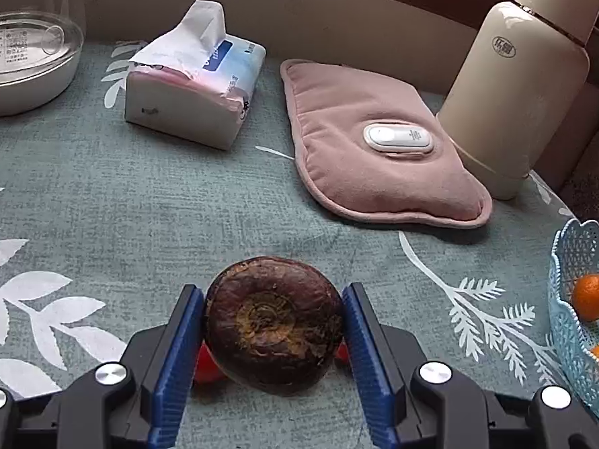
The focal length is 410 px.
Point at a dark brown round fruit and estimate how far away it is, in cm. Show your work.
Position in the image: (275, 316)
Opposite edges: (206, 322), (342, 328)
Size in the image = sqrt((342 - 206)^2 + (328 - 322)^2) = 136 px
Actual size ≈ 3.8 cm
Distance = focal length * actual size / size in the image = 410 * 3.8 / 136 = 11.5 cm
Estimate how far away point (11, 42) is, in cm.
27.1
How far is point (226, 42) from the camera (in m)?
0.36
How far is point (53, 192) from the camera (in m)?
0.23
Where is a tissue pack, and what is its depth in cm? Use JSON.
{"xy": [189, 86], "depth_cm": 29.3}
